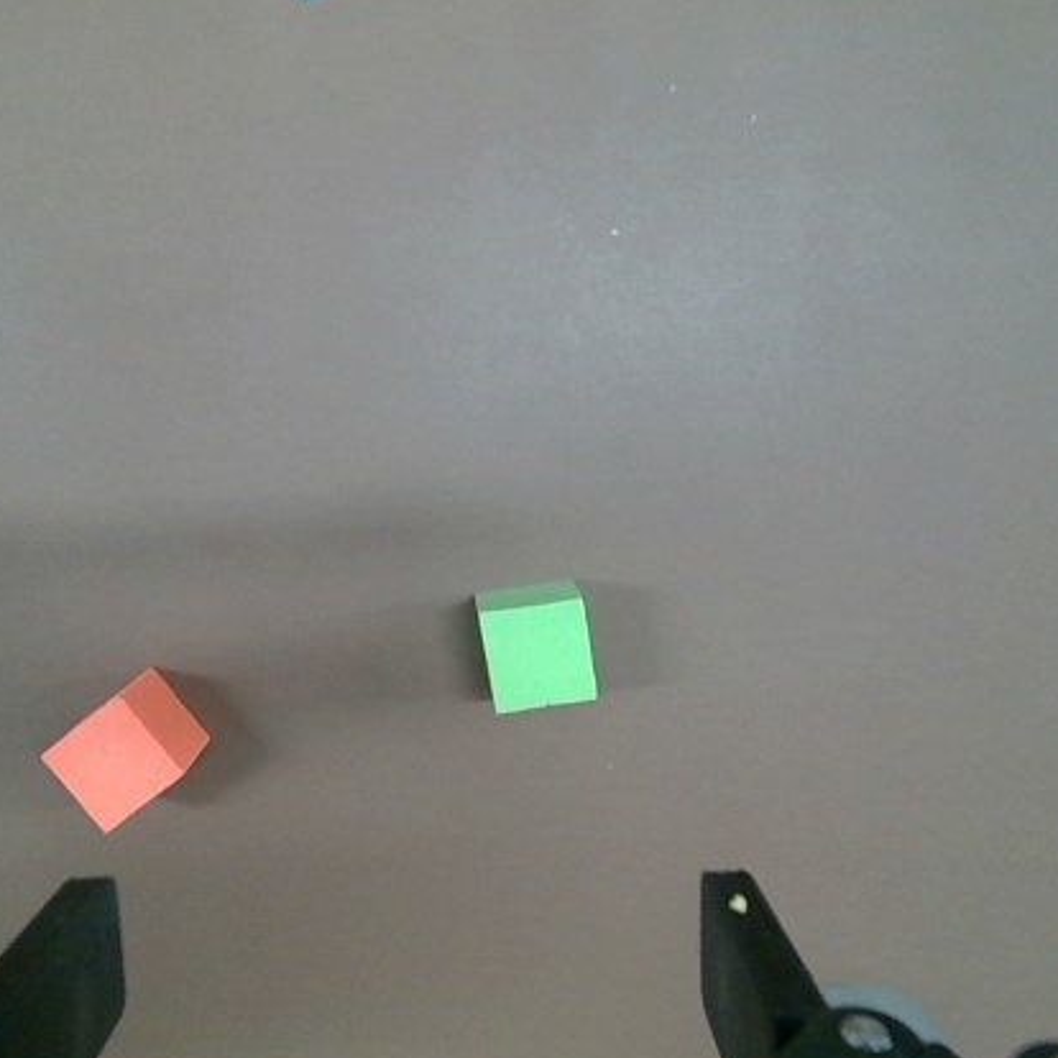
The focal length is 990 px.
Relative to the green cube at (537, 640), is the orange block at (134, 747) on the left or the right in the image?
(A) right (B) left
B
Is the orange block at (134, 747) narrow enough for gripper fingers that max out at 40 mm?
(A) No (B) Yes
A
